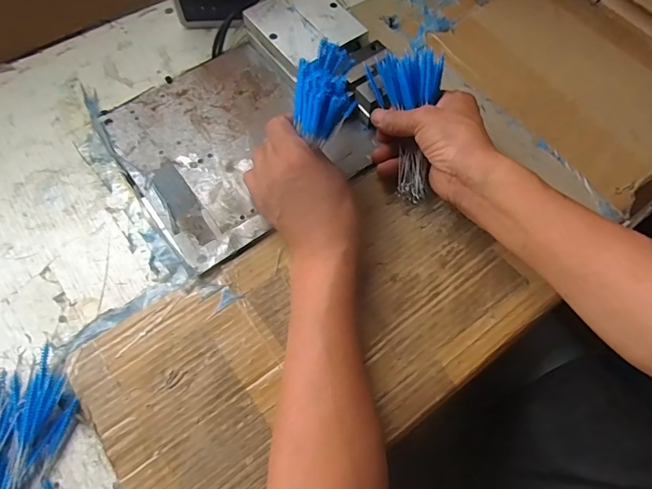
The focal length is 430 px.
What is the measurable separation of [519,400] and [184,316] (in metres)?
0.336

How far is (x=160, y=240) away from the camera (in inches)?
16.66

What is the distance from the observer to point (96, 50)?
0.536m

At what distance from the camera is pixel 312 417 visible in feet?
0.981

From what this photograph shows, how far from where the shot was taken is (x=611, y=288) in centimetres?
30.7

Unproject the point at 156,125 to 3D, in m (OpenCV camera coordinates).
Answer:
(-0.185, -0.131, 0.473)

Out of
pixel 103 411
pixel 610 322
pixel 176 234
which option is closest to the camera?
pixel 610 322

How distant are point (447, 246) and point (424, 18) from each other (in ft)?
1.038

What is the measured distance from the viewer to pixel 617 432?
409mm

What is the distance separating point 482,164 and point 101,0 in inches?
20.63

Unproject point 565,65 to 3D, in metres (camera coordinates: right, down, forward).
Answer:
(0.284, -0.212, 0.513)

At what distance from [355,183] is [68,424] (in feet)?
1.087

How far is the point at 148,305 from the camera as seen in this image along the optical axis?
1.289ft

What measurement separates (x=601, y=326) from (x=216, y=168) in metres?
0.371

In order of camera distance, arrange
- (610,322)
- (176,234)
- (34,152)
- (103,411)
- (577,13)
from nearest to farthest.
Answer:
(610,322)
(103,411)
(176,234)
(34,152)
(577,13)

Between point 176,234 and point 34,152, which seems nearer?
point 176,234

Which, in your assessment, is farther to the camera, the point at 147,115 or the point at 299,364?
the point at 147,115

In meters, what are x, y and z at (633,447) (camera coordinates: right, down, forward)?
(0.282, 0.186, 0.400)

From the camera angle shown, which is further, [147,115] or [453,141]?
[147,115]

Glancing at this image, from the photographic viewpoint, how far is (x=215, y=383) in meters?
0.367

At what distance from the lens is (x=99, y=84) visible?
20.26 inches

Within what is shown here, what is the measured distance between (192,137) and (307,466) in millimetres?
345

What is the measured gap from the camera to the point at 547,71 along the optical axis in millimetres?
511
